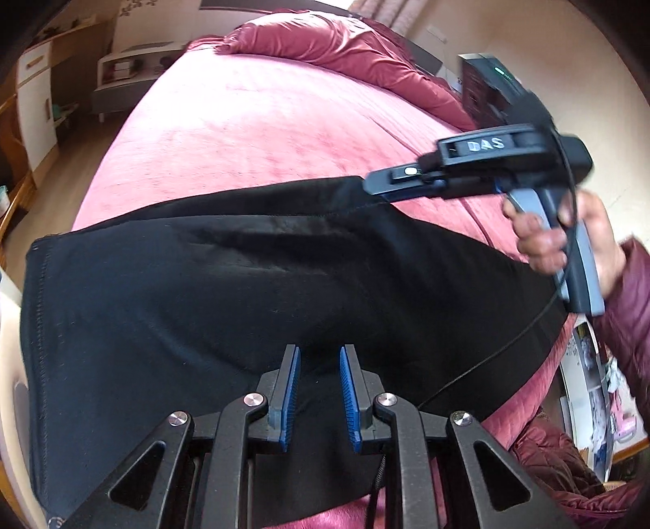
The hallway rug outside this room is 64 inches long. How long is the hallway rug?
64 inches
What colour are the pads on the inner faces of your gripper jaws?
Blue
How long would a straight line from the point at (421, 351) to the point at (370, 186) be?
around 0.145 meters
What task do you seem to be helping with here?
Folding or straightening clothing
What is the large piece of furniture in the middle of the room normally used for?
Sleeping or resting
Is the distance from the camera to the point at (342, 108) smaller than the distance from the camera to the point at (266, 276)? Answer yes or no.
no
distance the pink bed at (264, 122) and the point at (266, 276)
around 0.277 meters
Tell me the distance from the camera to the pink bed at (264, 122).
around 0.308 meters
